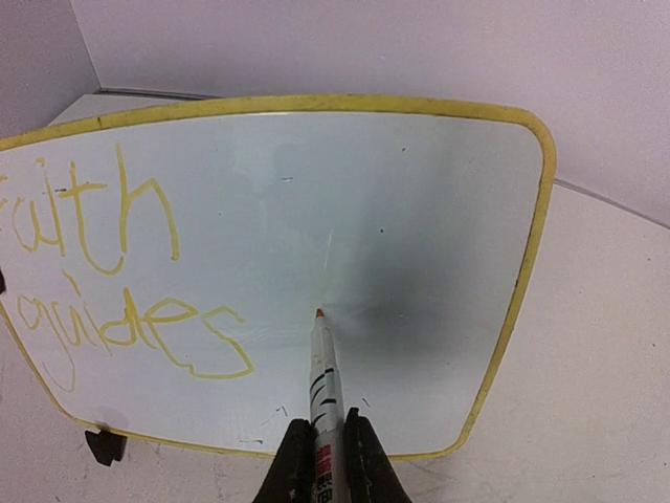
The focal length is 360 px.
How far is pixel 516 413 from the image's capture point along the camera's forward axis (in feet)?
0.80

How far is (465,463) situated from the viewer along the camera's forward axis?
224 mm

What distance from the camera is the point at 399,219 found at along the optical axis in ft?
0.47

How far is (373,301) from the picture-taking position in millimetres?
162

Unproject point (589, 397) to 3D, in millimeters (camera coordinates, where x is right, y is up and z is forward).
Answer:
(232, -128, 243)

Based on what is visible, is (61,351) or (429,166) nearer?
(429,166)

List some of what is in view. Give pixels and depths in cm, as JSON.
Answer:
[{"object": "white marker", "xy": [325, 383], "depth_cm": 10.7}]

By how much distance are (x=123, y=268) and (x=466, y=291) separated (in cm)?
16.5

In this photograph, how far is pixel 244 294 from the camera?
162mm

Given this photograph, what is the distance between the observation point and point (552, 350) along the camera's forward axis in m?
0.27

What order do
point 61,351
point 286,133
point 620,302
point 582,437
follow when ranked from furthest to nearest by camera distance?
1. point 620,302
2. point 582,437
3. point 61,351
4. point 286,133

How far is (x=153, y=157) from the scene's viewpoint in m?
0.13

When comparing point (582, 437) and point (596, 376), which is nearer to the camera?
point (582, 437)

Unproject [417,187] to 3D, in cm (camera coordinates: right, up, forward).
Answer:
(3.5, 2.6, 13.7)

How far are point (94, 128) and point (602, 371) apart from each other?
413mm

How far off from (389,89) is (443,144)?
1.221 ft

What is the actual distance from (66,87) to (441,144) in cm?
78.8

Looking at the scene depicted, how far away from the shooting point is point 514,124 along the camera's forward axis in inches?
4.80
